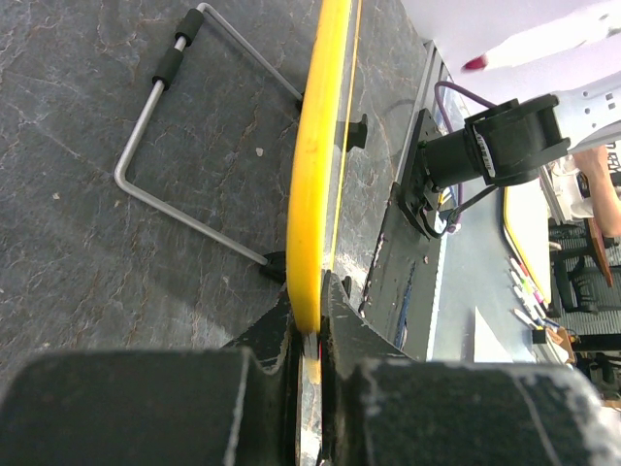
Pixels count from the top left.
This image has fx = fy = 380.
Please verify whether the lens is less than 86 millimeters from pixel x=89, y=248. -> no
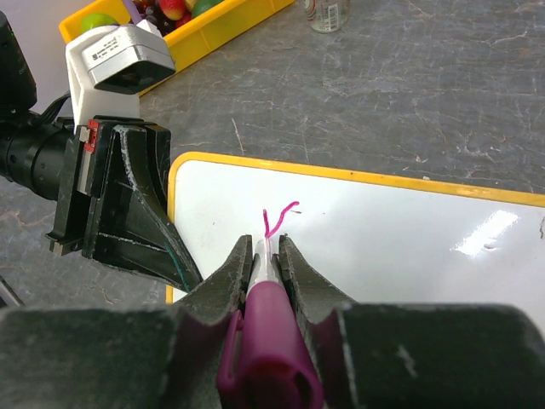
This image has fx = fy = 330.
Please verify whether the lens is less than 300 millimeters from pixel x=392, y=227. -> yes
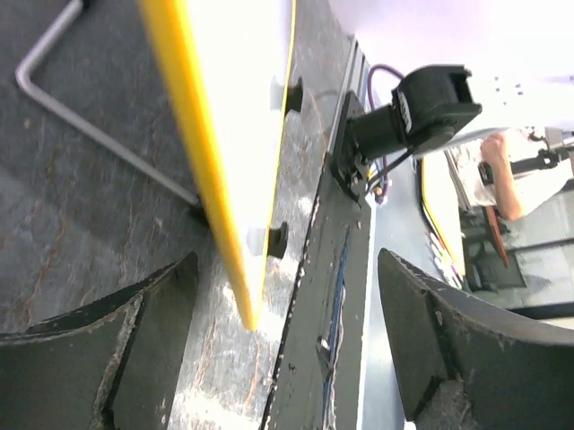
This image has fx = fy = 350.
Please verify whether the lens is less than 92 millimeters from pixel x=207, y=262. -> no
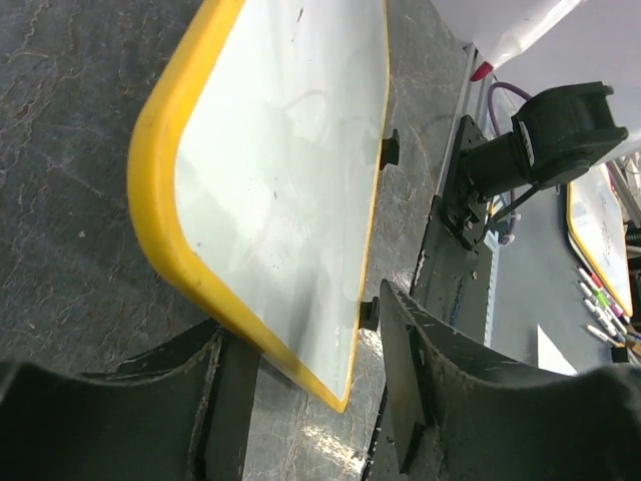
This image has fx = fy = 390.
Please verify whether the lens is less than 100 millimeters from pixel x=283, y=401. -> no
